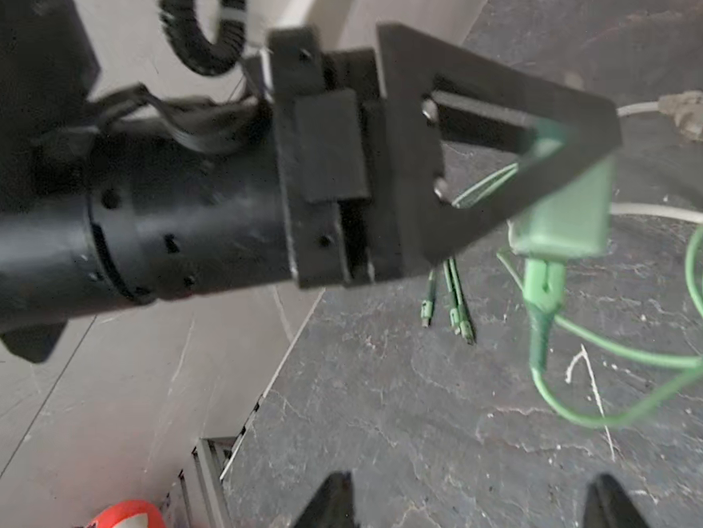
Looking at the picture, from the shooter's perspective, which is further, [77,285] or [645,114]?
[645,114]

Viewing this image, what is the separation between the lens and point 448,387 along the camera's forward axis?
0.439 meters

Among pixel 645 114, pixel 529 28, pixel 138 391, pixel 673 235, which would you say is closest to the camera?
pixel 673 235

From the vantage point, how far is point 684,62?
350mm

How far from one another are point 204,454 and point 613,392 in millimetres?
549

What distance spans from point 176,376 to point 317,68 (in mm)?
638

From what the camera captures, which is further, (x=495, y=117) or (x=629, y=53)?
(x=629, y=53)

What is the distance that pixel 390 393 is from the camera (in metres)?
0.494

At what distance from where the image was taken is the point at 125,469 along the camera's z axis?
0.742 m

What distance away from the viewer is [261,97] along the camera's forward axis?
0.533ft

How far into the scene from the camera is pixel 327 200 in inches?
5.38

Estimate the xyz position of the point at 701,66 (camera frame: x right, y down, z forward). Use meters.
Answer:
(0.254, -0.134, 0.336)

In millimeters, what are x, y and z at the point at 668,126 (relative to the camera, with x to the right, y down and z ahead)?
(229, -92, 344)

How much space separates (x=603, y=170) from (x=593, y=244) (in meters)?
0.023

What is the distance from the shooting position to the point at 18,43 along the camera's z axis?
0.477 feet

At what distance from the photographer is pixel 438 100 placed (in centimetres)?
15.4

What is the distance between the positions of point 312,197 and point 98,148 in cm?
6.9

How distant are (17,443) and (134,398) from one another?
109 mm

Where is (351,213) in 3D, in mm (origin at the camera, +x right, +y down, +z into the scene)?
(1, -13, 142)

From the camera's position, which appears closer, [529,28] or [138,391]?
[529,28]

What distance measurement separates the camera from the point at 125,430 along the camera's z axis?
0.725 meters

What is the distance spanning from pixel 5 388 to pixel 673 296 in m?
0.652

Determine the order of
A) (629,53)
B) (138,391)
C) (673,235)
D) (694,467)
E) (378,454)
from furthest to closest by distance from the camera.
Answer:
1. (138,391)
2. (378,454)
3. (629,53)
4. (673,235)
5. (694,467)
